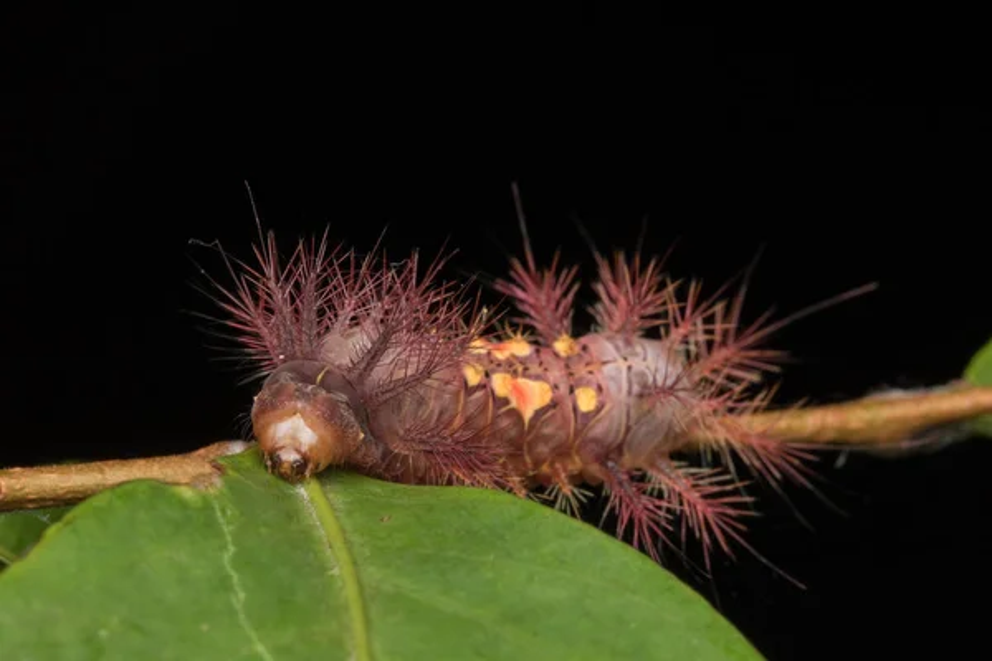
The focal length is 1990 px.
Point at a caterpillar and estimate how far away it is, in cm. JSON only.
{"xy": [513, 384], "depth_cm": 7.2}
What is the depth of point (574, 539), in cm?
5.8
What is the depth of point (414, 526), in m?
0.059
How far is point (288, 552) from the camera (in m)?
0.057
